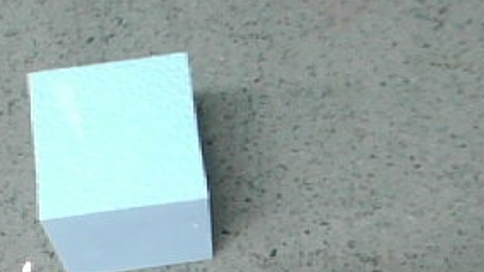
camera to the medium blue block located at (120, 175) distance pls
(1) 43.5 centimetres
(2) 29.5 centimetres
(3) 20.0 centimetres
(2)
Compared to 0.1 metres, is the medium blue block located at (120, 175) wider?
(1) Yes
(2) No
(2)
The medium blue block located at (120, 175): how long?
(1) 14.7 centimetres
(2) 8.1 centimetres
(2)
